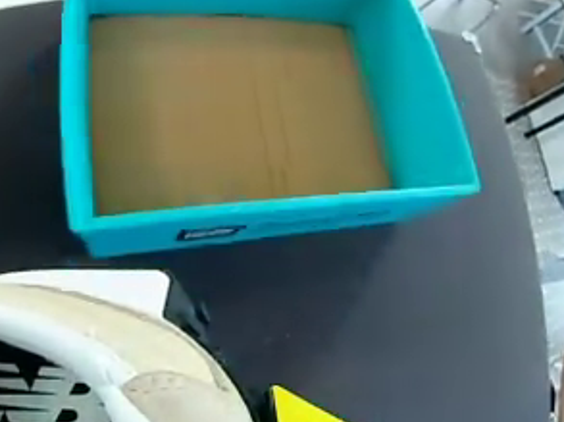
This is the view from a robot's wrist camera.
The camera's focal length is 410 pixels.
Measured from the camera, point (164, 68) is 43.2 cm away.
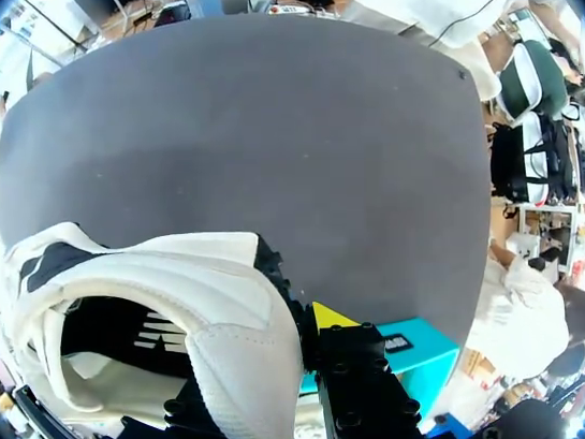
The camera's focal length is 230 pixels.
Measured from the camera, the shoe @ (199, 309) is 6.4 cm away.
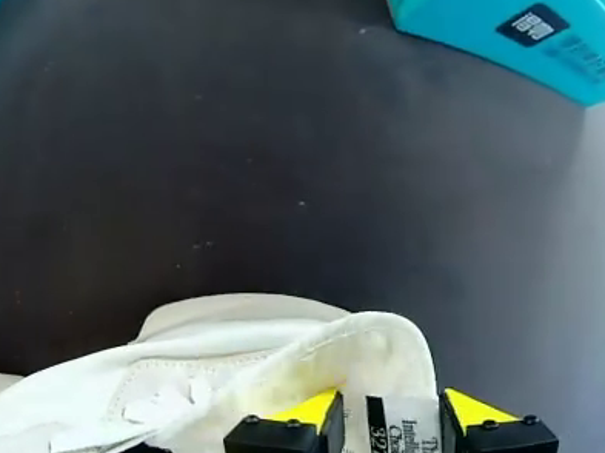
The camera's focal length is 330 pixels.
Measured from the camera, point (394, 238) is 20.1 cm away.
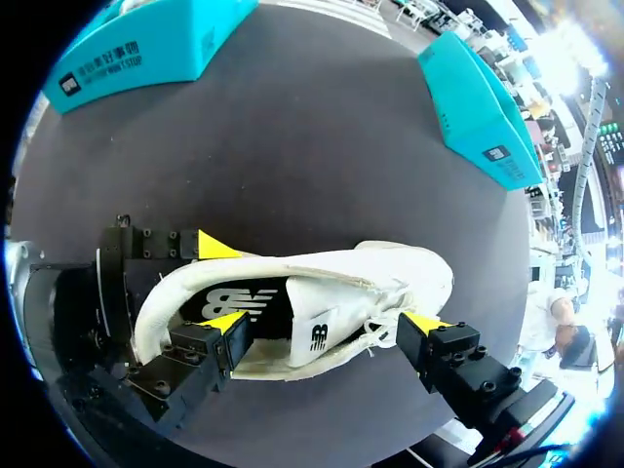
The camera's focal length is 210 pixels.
Measured from the camera, the dark insole @ (234, 304) is 13.9 cm away.
